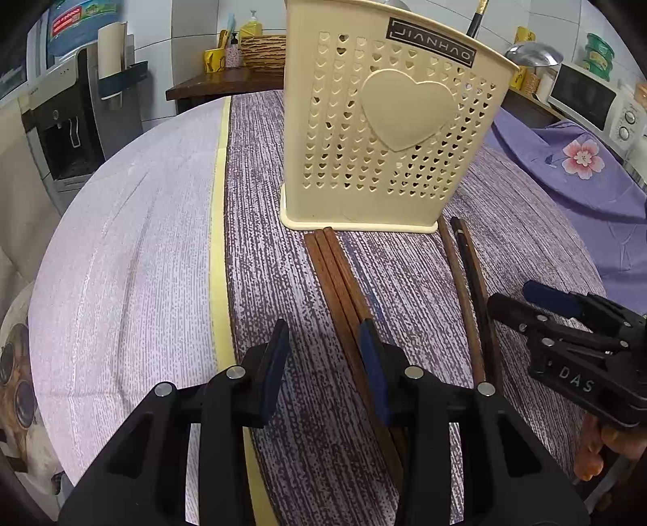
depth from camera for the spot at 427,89 Looks like 10.1 cm.
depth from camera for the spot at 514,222 Looks like 23.4 cm.
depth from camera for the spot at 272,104 Looks like 35.0 cm.
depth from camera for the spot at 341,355 Looks like 12.6 cm.
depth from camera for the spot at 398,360 Looks like 8.5 cm.
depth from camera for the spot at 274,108 Looks like 33.9 cm.
